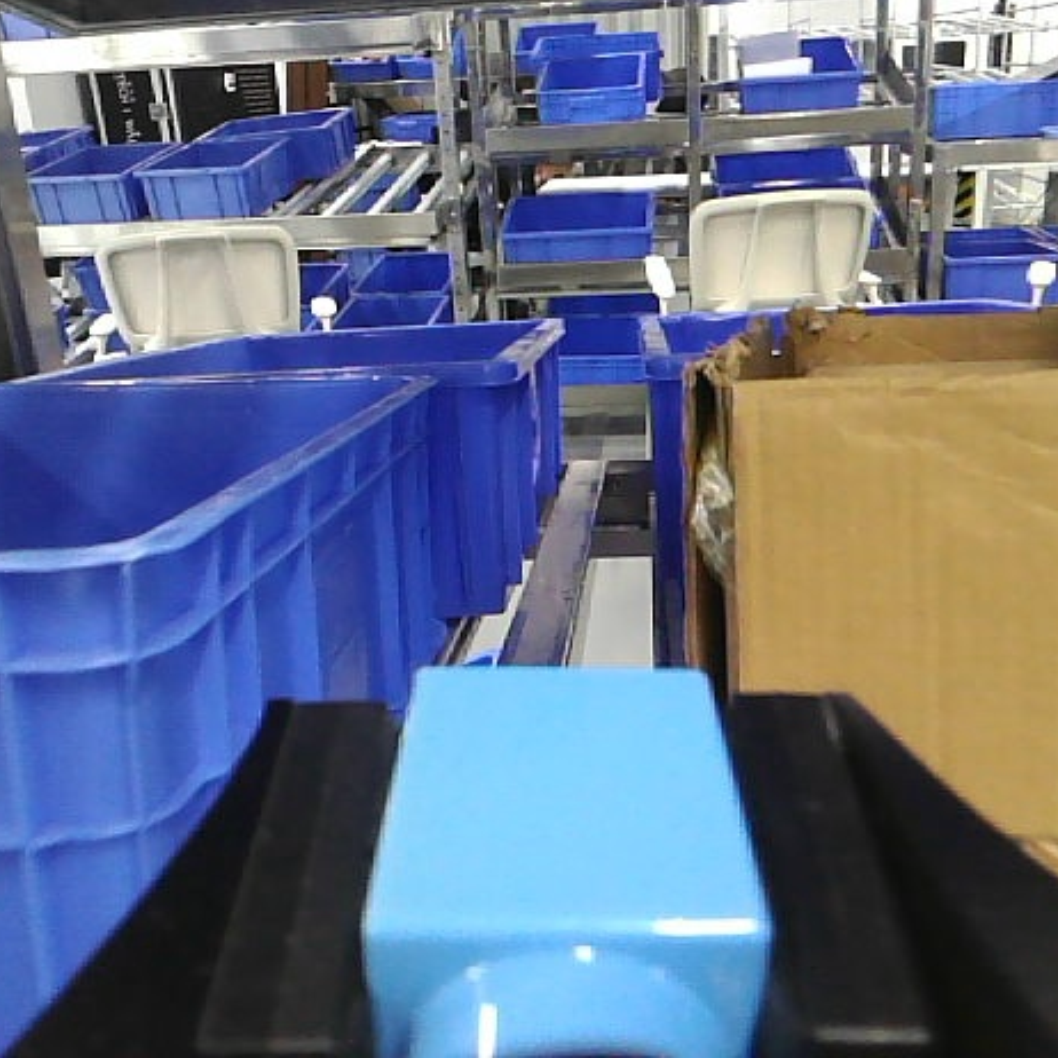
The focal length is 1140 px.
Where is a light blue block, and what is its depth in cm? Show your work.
Location: (566, 903)
Opposite edges: (376, 863), (754, 863)
Size in pixels = 754 − 376 = 378 px
True size ≈ 2.8 cm
Depth = focal length × true size ÷ size in pixels = 1140 × 2.8 ÷ 378 = 8.4 cm
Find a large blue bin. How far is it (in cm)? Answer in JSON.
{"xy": [495, 369], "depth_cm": 70.7}
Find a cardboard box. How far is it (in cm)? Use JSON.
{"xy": [999, 548], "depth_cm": 37.1}
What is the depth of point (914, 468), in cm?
36.9
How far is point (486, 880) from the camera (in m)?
0.082
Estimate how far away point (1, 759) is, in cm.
31.5
